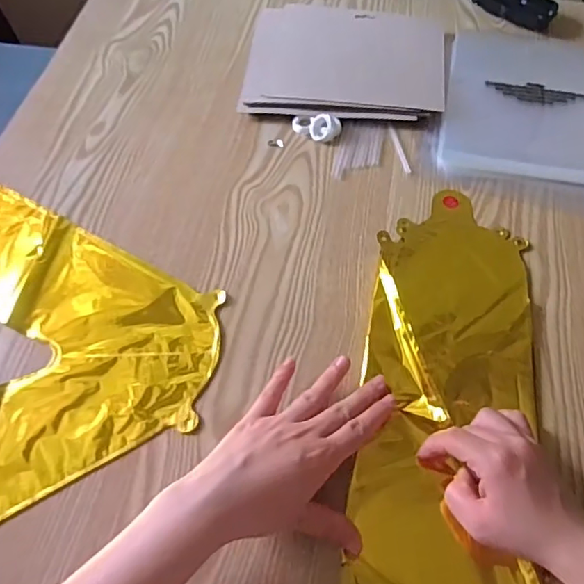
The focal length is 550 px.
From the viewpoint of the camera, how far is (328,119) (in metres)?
0.58

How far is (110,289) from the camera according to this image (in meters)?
0.52

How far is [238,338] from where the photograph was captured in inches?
18.93

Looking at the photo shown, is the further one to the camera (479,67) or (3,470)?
(479,67)

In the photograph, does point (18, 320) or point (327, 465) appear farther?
point (18, 320)

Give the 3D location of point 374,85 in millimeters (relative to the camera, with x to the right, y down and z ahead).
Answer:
(97, -238, 611)

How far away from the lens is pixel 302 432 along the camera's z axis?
1.298 feet

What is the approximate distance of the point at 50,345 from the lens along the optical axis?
0.50 meters

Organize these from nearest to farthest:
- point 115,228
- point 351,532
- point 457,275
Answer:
1. point 351,532
2. point 457,275
3. point 115,228

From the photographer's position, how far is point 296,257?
0.52 m

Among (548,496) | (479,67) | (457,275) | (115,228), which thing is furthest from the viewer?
(479,67)

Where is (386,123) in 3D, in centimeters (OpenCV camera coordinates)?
(10.7, -18.9, 59.6)

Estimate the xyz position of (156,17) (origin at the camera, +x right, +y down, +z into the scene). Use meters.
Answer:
(-0.163, -0.348, 0.720)

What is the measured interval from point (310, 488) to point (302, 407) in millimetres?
59

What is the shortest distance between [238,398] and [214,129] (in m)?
0.30

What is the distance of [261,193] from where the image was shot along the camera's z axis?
0.56 m

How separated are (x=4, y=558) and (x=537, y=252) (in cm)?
47.5

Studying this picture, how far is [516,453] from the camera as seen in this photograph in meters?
0.36

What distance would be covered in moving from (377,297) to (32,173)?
367mm

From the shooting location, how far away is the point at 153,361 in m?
0.48

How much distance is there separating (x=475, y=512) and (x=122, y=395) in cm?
28.0

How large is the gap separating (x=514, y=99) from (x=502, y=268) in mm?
240
